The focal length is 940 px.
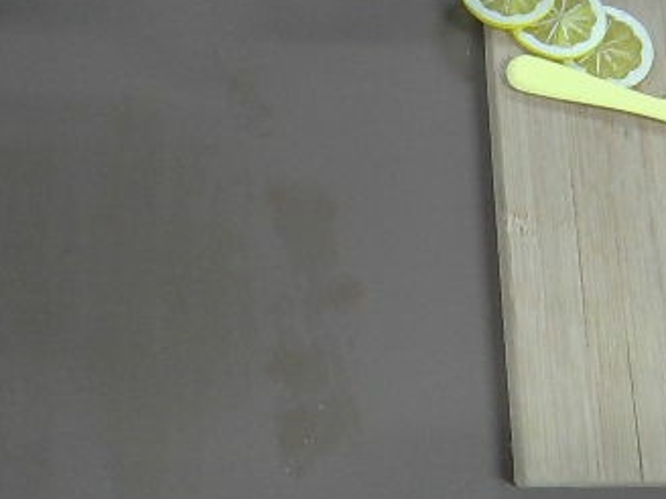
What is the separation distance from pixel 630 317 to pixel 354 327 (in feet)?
0.497

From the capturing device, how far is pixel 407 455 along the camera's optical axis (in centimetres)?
49.1

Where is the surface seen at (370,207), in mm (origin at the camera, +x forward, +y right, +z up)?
(540, 22, 24)

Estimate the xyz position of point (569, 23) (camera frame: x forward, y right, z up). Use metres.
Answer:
(0.564, 0.141, 0.135)

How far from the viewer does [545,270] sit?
0.517 metres

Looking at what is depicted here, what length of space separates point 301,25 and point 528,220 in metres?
0.184

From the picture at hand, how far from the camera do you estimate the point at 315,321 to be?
20.21 inches

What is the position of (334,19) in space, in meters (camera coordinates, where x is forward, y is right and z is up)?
(0.583, 0.001, 0.141)

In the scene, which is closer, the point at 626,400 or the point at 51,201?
the point at 626,400

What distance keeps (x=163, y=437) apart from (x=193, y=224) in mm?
120

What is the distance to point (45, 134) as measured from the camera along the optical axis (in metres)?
0.540

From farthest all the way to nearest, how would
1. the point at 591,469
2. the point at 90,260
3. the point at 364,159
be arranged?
1. the point at 364,159
2. the point at 90,260
3. the point at 591,469

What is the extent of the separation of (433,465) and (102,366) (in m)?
0.182

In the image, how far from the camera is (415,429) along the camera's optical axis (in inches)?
19.53

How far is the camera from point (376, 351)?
0.510 metres

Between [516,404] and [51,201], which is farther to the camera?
[51,201]

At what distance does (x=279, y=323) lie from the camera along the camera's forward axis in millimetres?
511

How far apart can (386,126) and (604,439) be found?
21.8 cm

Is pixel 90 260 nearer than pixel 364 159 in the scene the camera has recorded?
Yes

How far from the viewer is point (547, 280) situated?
51.5 centimetres

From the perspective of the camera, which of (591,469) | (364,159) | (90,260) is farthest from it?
(364,159)

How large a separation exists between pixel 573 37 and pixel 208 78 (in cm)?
21.8

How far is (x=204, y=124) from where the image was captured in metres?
0.551
